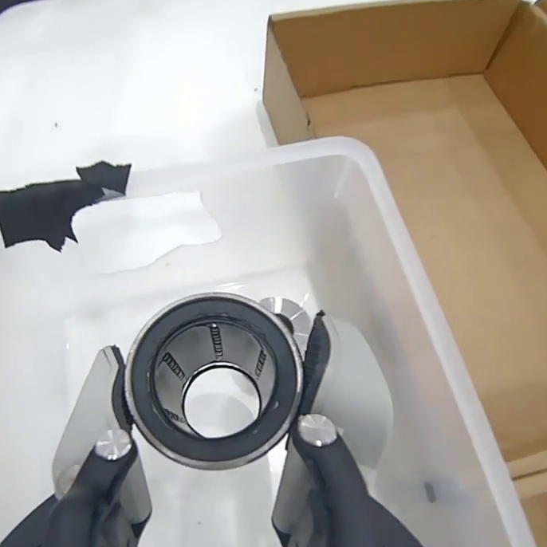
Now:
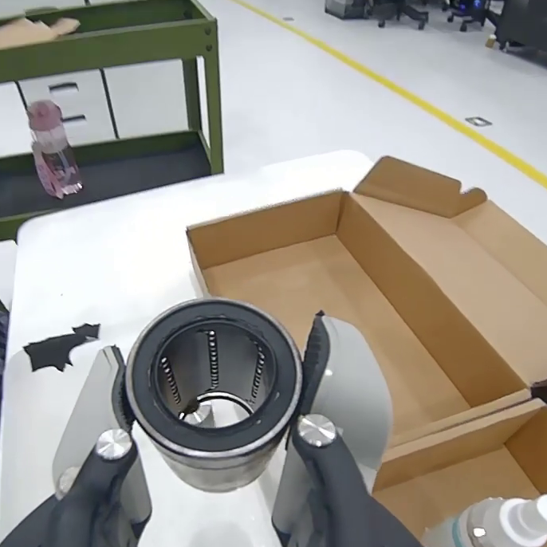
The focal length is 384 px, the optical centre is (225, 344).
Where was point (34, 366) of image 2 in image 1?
[8, 238]
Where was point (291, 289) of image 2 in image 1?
[413, 153]
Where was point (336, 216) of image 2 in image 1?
[496, 43]
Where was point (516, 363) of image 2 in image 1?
out of view
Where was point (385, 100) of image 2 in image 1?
out of view
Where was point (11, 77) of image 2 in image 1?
out of view
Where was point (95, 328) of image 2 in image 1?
[120, 171]
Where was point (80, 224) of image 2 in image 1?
[82, 18]
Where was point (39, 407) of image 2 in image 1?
[21, 305]
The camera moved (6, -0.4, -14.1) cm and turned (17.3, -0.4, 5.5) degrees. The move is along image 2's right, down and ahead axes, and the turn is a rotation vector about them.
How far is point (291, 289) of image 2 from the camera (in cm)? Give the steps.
Same point in image 1: (413, 153)
Lens distortion: too large to triangulate
Depth ≈ 46.4 cm
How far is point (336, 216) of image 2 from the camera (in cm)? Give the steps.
Same point in image 1: (496, 43)
Lens distortion: too large to triangulate
Depth ≈ 49.6 cm
